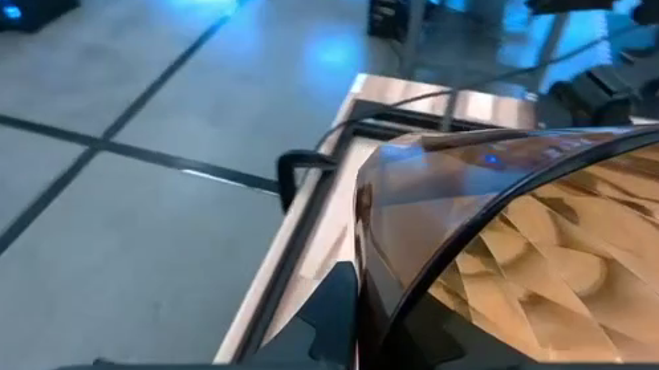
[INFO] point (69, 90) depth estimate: 7.9 feet
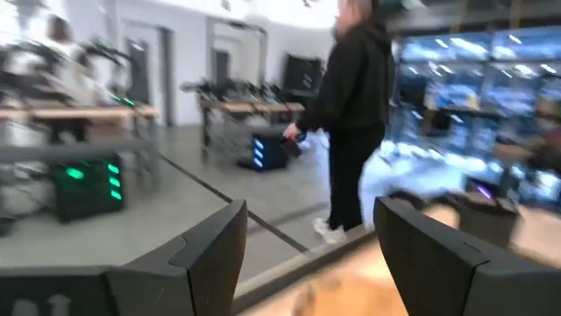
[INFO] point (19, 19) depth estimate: 8.3 feet
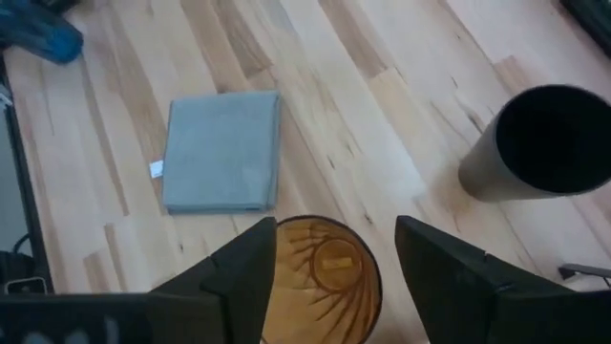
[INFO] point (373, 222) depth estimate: 1.1 feet
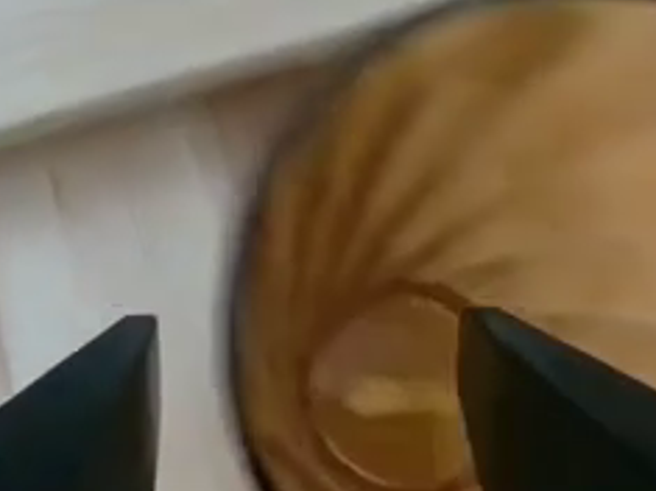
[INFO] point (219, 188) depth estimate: 0.9 feet
